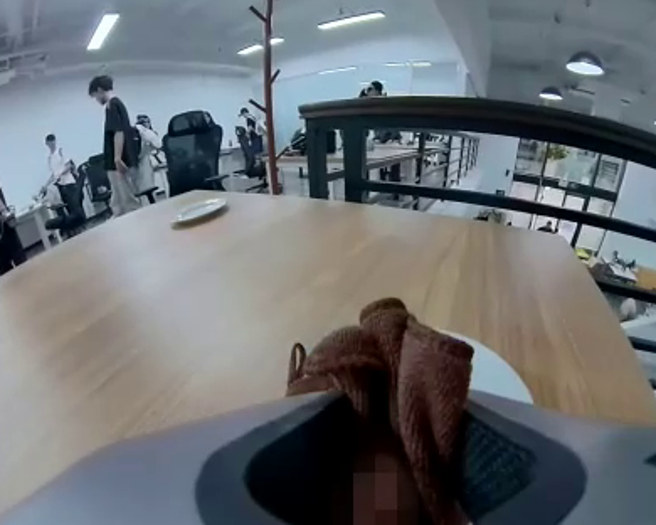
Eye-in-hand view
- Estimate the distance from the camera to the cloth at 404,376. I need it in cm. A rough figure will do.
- approximately 9 cm
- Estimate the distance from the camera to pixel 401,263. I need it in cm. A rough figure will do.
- approximately 34 cm
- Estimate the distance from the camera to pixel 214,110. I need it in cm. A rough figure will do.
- approximately 501 cm
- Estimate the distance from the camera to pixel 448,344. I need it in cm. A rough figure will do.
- approximately 9 cm
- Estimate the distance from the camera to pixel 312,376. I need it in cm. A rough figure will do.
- approximately 11 cm
